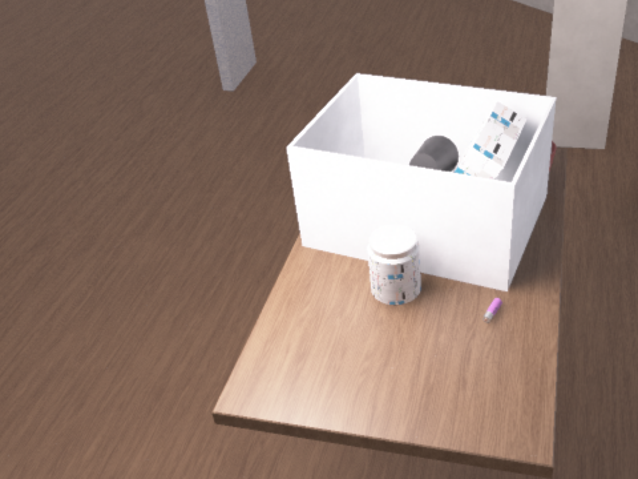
depth reading for the point at (382, 282): 123 cm
more distant: the point at (285, 220) or the jar at (394, 264): The point at (285, 220)
the box at (491, 144) to the jar at (394, 264) straight line: 27 cm
further back: the point at (212, 422) or the point at (508, 228): The point at (212, 422)
the cup at (436, 155)–the point at (382, 282) distance: 24 cm
